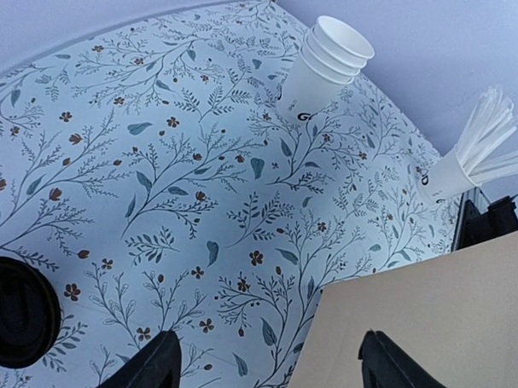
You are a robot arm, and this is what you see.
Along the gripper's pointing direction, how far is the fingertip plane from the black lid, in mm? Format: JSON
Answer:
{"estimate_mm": 56}
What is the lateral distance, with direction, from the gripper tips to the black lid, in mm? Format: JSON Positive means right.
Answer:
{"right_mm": -198}
